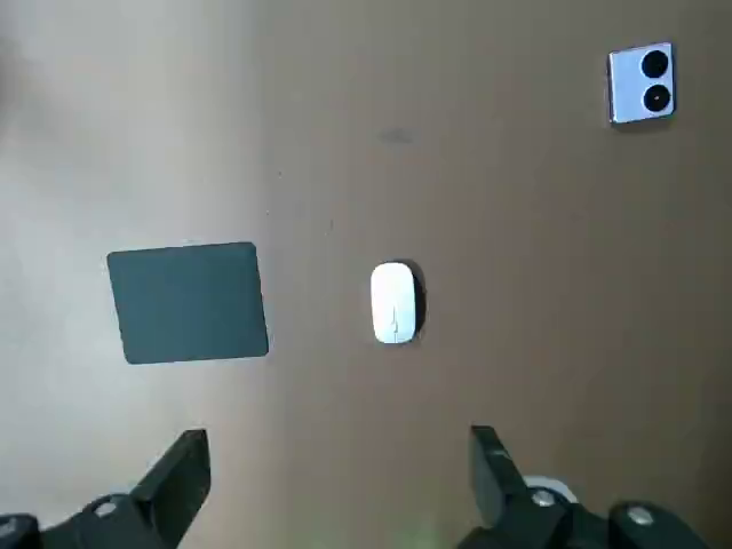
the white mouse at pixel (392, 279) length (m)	0.11
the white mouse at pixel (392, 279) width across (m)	0.06
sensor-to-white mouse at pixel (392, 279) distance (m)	0.59
